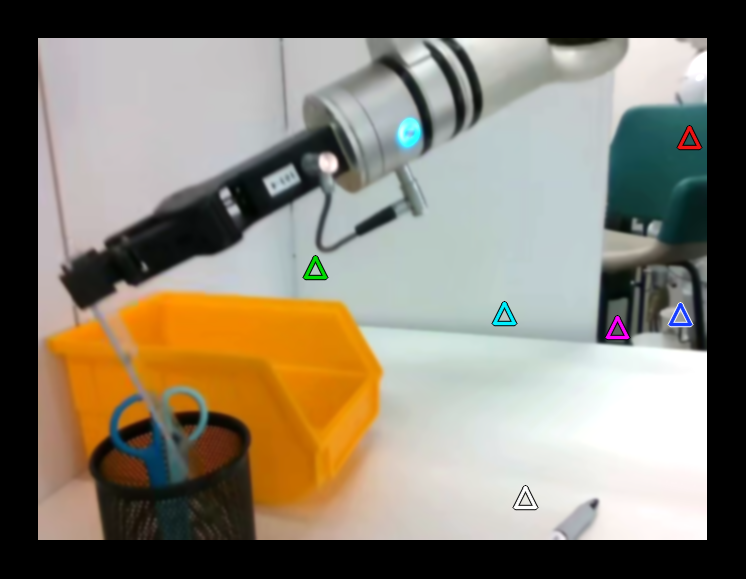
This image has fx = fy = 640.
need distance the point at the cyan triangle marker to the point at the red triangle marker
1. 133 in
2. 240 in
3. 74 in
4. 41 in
4.
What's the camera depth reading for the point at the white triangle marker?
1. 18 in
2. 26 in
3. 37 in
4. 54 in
1.
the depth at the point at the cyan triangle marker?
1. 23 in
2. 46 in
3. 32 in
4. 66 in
3.
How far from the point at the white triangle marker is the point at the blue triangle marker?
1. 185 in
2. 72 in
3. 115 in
2.
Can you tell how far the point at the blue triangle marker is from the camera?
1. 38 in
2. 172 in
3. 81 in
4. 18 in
3.
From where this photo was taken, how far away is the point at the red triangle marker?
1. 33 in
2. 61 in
2.
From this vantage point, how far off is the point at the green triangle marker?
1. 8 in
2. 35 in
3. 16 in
2.
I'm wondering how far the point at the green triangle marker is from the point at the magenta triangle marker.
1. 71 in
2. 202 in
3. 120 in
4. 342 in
1.
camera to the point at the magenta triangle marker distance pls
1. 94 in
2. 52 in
1.
